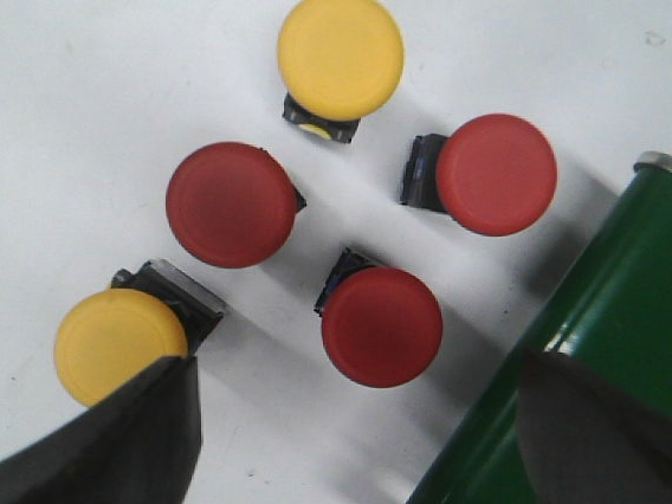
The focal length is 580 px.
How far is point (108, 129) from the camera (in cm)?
24.0
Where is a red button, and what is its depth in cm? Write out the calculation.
Location: (231, 195)
Opposite edges: (167, 204), (295, 204)
Size in the image = 295 - 167 = 128 px
Actual size ~ 3.8 cm
Depth = focal length * actual size / size in the image = 580 * 3.8 / 128 = 17.2 cm
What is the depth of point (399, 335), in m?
0.18
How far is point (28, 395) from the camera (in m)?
0.25
